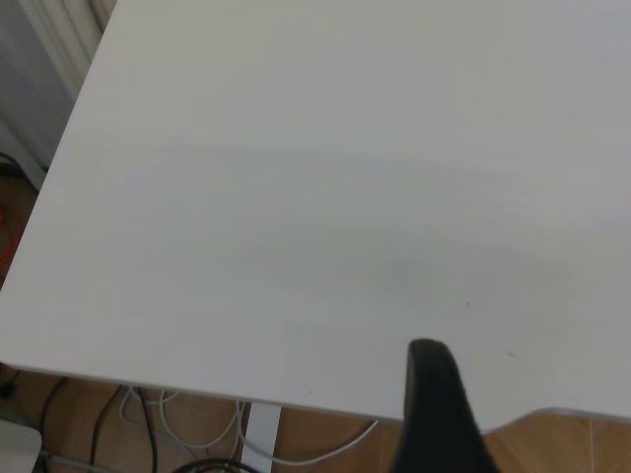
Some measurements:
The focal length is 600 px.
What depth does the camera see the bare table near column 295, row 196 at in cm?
It's about 53.6 centimeters away.
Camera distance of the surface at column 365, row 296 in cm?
About 49.1 centimeters.
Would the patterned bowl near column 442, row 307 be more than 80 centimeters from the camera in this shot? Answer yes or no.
The camera can't see the patterned bowl from here.
